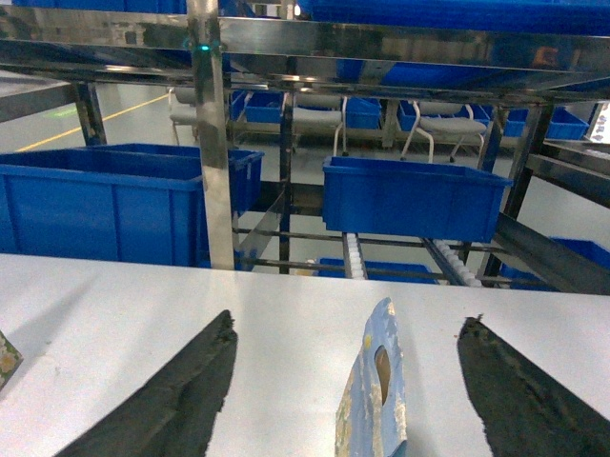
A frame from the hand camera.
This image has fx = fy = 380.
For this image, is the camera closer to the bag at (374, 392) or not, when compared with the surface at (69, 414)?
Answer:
yep
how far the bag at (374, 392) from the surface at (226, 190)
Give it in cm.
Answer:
36.1 centimetres
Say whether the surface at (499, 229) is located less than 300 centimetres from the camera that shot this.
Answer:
yep
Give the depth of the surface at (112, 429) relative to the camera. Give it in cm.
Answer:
6.2 centimetres
